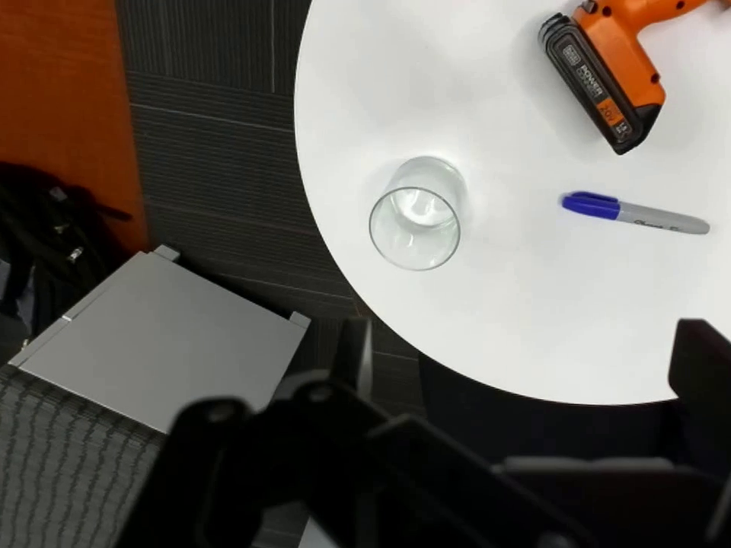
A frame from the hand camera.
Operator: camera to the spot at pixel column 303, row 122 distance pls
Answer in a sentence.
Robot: The spot at pixel column 303, row 122 sits 21.7 inches from the camera.
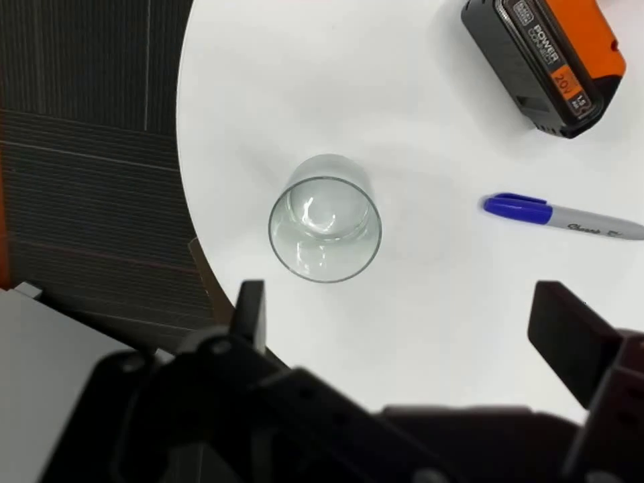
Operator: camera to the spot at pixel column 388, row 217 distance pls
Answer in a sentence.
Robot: The spot at pixel column 388, row 217 sits 17.2 inches from the camera.
